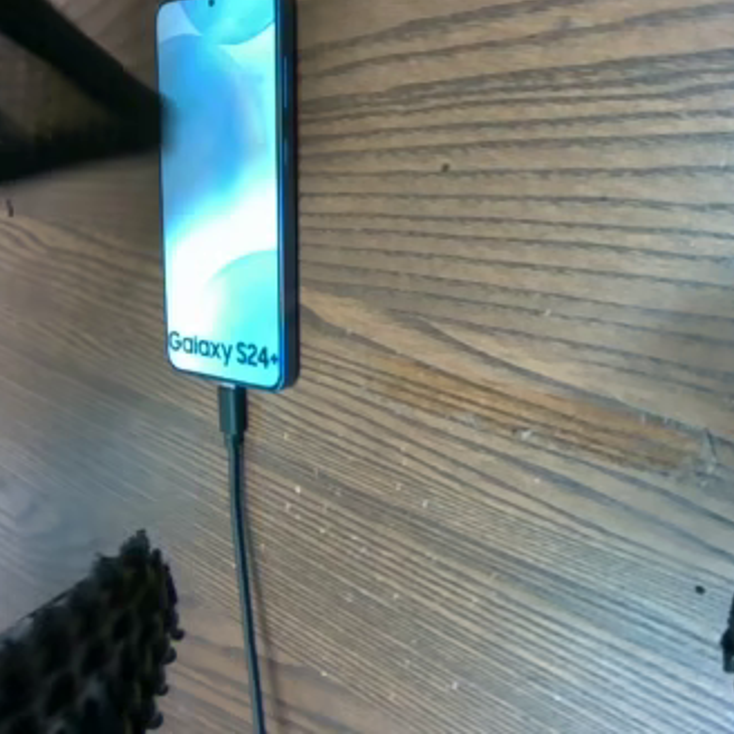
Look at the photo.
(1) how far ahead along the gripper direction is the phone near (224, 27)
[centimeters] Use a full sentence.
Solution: The gripper's remaining advance to be level with the phone near (224, 27) is 23.3 centimeters.
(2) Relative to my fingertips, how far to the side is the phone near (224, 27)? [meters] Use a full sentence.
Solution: Lining my fingers up with the phone near (224, 27) takes a sideways move of 0.099 meters to the left.
